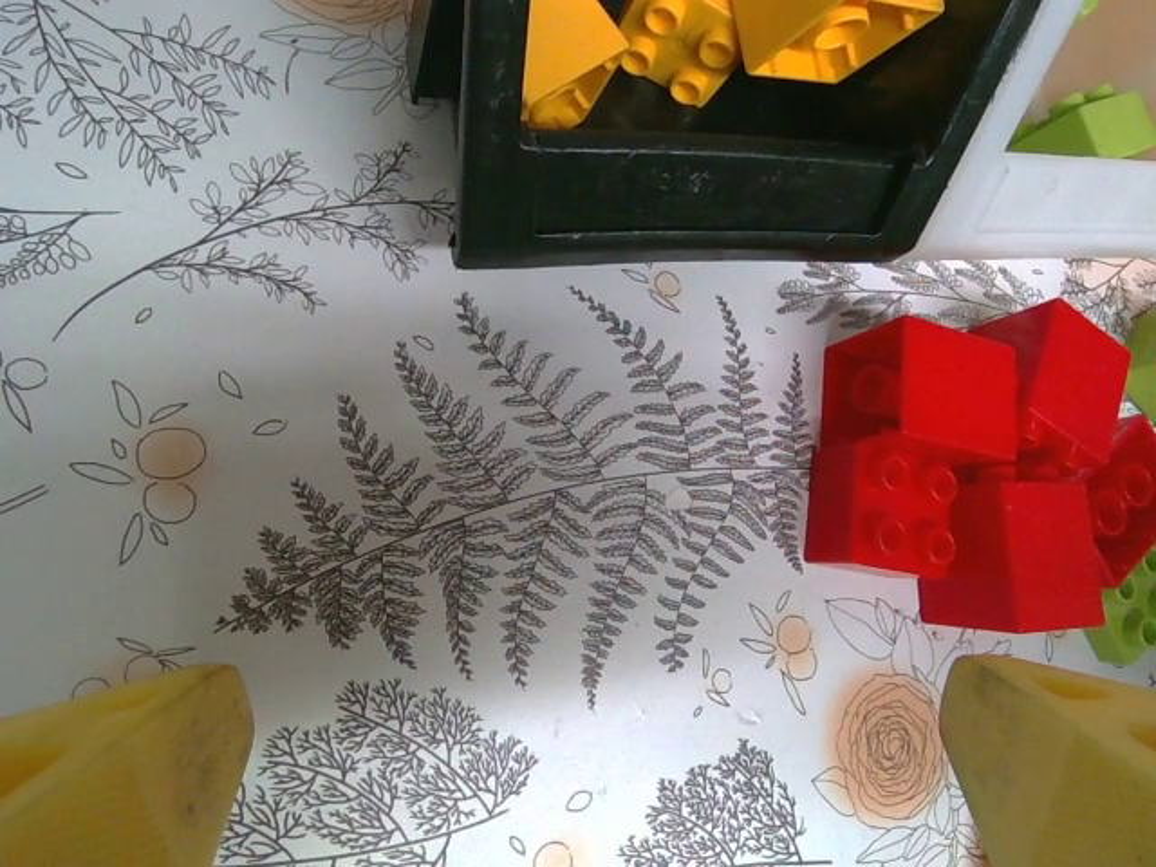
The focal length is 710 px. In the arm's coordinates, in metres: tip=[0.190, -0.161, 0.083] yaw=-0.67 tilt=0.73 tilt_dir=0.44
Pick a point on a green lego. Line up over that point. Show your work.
Green lego: pixel (1129, 615)
Where the gripper would land: (479, 644)
Error right in the image ~ 0.204 m
Error up in the image ~ 0.000 m
Image right, in the arm's axes = (cos(yaw), sin(yaw)) = (cos(-0.67), sin(-0.67)) = (0.784, -0.621)
Image up, in the arm's axes = (-sin(yaw), cos(yaw)) = (0.621, 0.784)
Move = error right * image right + error up * image up = 0.204 * (0.784, -0.621) + 0.000 * (0.621, 0.784) = (0.160, -0.127) m
Target = tip + move = (0.190, -0.161) + (0.160, -0.127) = (0.350, -0.288) m
Distance to move = sqrt(0.160**2 + (-0.127)**2) = 0.204 m
Already lined up (within 0.02 m)? 0.204 >= 0.02, so no
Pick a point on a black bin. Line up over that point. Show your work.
Black bin: pixel (687, 188)
Where the gripper would land: (479, 644)
Error right in the image ~ 0.035 m
Error up in the image ~ 0.097 m
Image right, in the arm's axes = (cos(yaw), sin(yaw)) = (cos(-0.67), sin(-0.67)) = (0.784, -0.621)
Image up, in the arm's axes = (-sin(yaw), cos(yaw)) = (0.621, 0.784)
Move = error right * image right + error up * image up = 0.035 * (0.784, -0.621) + 0.097 * (0.621, 0.784) = (0.088, 0.054) m
Target = tip + move = (0.190, -0.161) + (0.088, 0.054) = (0.278, -0.107) m
Distance to move = sqrt(0.088**2 + 0.054**2) = 0.103 m
Already lined up (within 0.02 m)? 0.103 >= 0.02, so no
